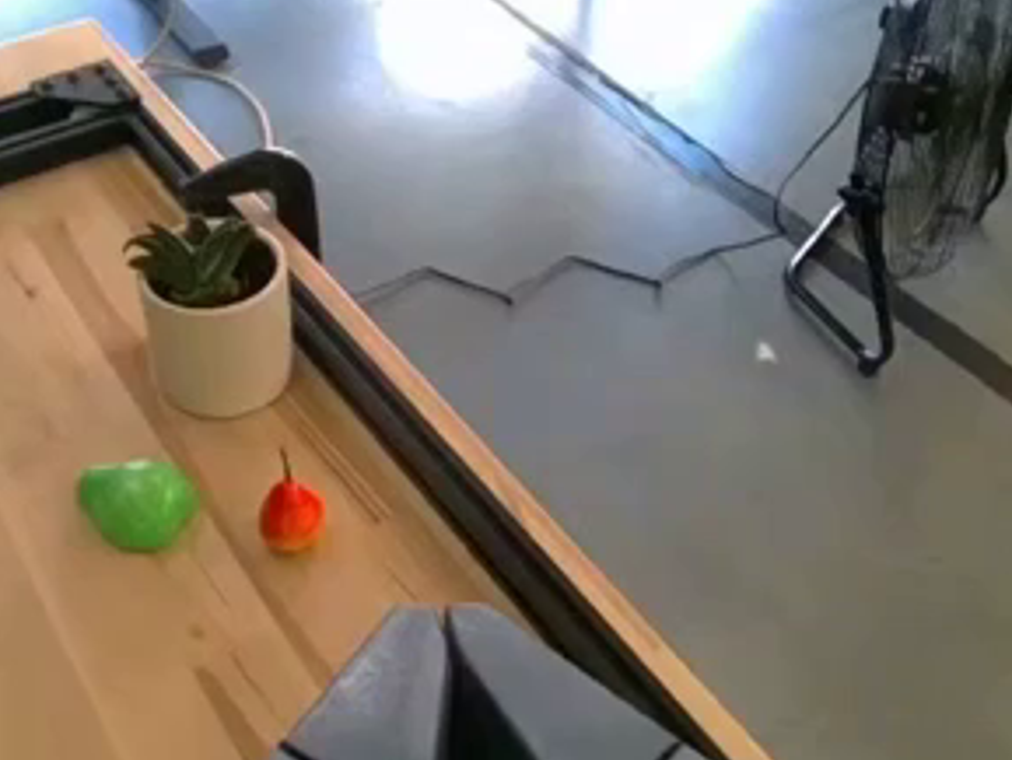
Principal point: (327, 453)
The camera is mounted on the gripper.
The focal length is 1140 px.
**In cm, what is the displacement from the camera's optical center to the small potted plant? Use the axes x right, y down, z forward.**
(-6.7, -9.0, 56.5)

